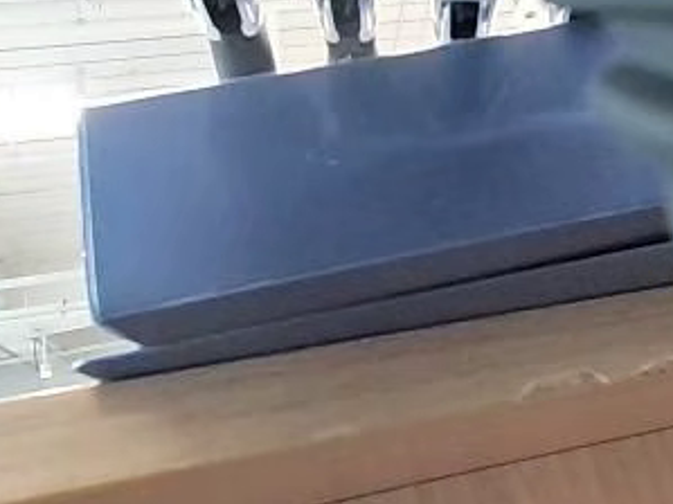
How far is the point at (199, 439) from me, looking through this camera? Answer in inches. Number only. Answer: 6.8
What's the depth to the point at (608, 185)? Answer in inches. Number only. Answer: 5.8
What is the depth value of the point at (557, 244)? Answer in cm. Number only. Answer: 14.7
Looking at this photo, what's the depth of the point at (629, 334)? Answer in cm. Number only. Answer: 17.6
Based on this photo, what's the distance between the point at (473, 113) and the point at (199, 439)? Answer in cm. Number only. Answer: 10.2
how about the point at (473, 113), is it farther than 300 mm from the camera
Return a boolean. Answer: false
